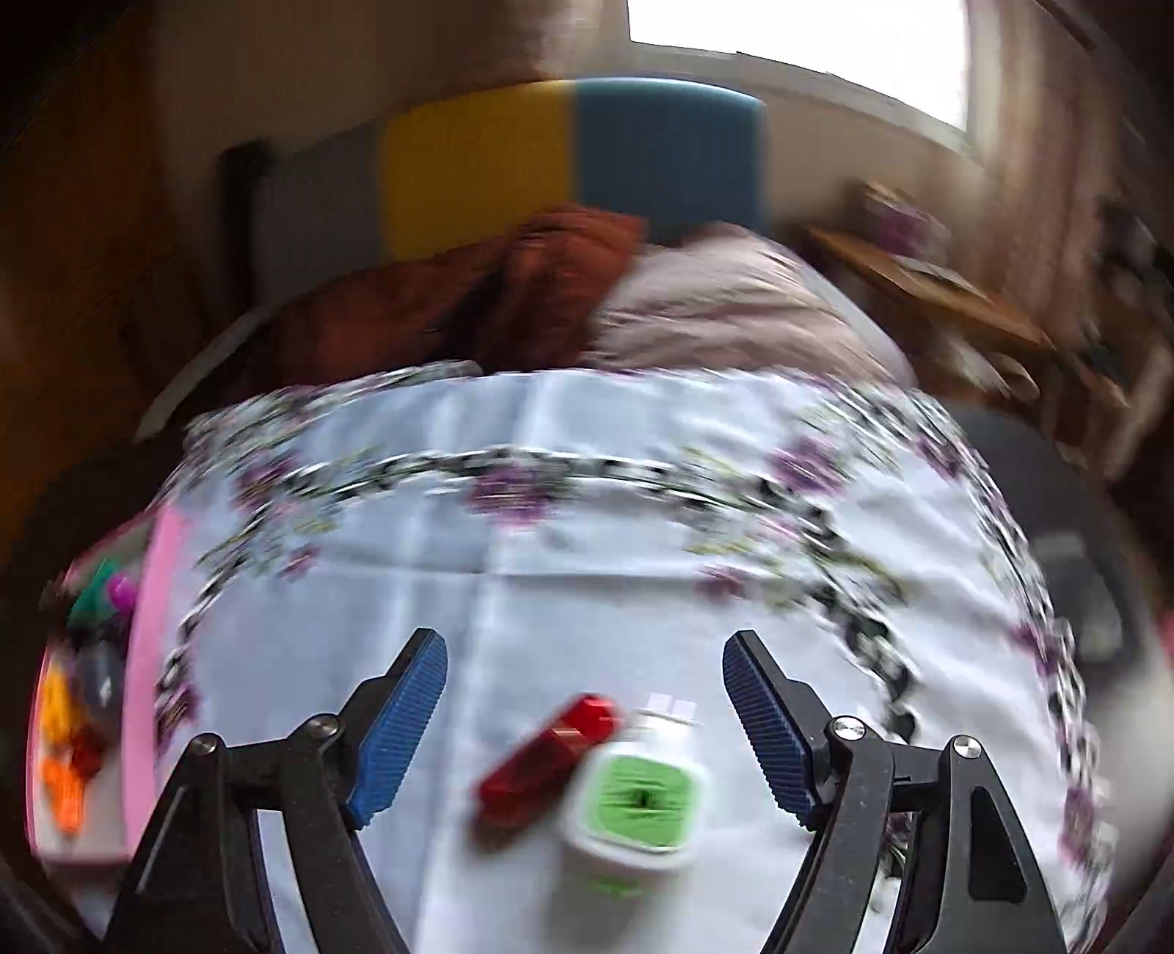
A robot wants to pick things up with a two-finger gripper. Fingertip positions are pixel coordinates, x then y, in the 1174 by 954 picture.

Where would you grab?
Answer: [[553, 774], [721, 817]]

